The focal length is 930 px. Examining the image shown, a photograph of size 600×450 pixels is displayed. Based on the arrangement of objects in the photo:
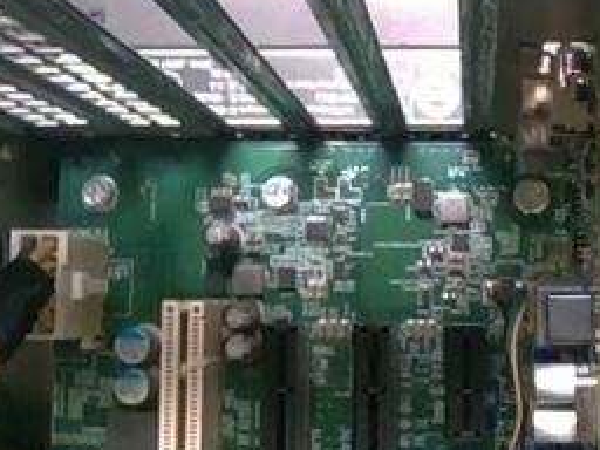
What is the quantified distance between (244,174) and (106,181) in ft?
0.106

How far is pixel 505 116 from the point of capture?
7.39 inches

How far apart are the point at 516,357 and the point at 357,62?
0.261ft

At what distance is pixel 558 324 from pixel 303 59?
63 millimetres

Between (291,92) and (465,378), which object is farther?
(465,378)

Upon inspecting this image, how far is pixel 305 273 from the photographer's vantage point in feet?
0.712

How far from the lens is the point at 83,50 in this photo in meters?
0.155

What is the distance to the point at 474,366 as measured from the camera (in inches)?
8.07

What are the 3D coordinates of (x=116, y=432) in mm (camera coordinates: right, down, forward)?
(-41, 47, 218)

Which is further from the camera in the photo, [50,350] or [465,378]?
[50,350]

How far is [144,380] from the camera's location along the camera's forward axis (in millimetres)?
215

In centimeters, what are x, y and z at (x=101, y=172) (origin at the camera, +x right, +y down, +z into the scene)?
(-4.5, -1.2, 22.8)

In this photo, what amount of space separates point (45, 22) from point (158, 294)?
0.093 meters

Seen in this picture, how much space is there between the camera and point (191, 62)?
16.7cm

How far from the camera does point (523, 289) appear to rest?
0.207m

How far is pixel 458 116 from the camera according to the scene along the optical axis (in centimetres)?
20.0

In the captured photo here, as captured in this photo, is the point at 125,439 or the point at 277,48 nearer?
the point at 277,48
